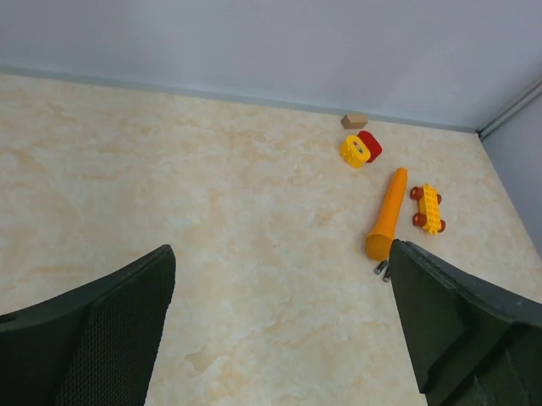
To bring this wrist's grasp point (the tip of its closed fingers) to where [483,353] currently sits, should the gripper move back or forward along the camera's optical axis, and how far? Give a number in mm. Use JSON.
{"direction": "back", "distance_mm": 68}

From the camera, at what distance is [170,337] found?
480 mm

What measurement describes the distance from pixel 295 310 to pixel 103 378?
48.8cm

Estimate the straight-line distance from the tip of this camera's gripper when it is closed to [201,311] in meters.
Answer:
0.40

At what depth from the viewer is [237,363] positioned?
0.49 metres

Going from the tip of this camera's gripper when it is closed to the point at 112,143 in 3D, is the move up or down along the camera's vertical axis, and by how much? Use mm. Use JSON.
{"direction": "up", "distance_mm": 114}

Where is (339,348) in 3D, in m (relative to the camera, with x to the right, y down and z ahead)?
(0.103, 0.219, 0.546)

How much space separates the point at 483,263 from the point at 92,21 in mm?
834

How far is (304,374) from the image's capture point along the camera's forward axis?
51.2 cm

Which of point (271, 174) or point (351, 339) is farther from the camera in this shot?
point (271, 174)

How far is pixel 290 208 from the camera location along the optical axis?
642mm

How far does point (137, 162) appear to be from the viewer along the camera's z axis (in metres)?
0.59

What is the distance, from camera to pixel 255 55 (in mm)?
668

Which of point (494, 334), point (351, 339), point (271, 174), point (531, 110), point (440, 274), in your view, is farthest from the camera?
point (531, 110)

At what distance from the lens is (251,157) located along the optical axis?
0.67 metres

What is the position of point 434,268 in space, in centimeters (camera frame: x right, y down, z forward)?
(5.2, 2.1, 11.3)

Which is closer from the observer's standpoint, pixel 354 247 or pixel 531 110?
pixel 354 247

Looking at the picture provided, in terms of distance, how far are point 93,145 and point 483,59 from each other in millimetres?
791

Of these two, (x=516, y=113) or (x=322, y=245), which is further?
(x=516, y=113)

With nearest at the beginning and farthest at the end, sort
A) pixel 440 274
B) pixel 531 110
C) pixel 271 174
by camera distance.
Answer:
pixel 440 274 → pixel 271 174 → pixel 531 110

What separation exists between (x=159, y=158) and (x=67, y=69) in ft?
0.74

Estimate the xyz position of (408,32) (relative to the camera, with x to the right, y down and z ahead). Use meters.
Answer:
(0.260, -0.322, 0.675)

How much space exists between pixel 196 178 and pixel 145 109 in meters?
0.16

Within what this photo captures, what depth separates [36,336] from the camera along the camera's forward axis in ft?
0.21

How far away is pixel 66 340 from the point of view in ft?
0.23

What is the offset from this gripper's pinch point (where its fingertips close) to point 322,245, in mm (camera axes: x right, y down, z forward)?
(82, 54, 477)

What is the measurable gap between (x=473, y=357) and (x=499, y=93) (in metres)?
1.00
